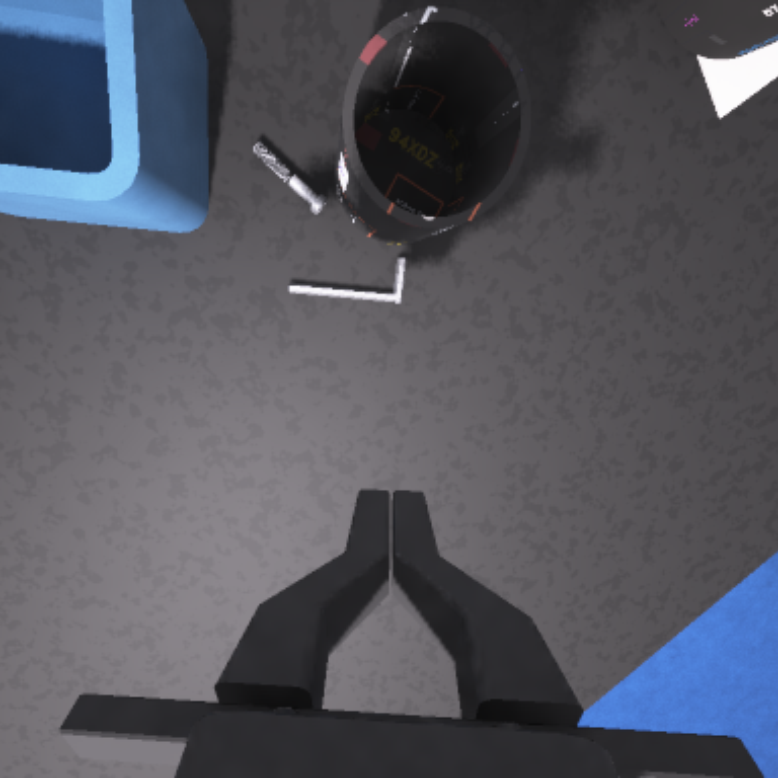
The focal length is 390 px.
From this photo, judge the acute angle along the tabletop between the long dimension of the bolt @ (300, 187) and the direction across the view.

42°

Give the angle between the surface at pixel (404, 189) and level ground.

0°

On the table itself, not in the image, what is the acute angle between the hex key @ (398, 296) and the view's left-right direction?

6°

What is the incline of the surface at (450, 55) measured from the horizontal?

90°

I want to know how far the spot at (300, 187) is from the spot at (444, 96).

73 millimetres

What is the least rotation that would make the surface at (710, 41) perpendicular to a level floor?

6°

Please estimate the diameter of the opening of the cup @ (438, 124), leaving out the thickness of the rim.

58 millimetres

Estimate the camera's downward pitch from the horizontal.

72°

